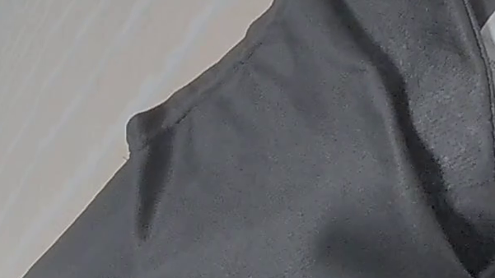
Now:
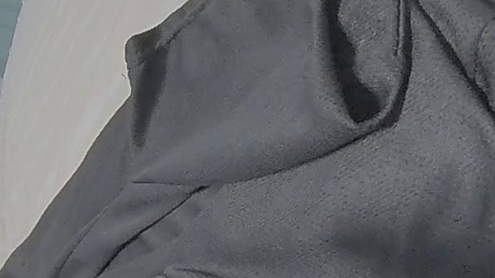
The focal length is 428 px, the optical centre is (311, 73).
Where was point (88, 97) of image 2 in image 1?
[67, 163]
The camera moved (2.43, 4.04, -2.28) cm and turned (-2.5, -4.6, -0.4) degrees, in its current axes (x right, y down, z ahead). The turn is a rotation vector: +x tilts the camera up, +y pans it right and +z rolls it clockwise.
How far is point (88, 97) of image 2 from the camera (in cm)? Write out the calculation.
Same point in image 1: (67, 163)
Lens distortion: too large to triangulate
Depth: about 38.1 cm
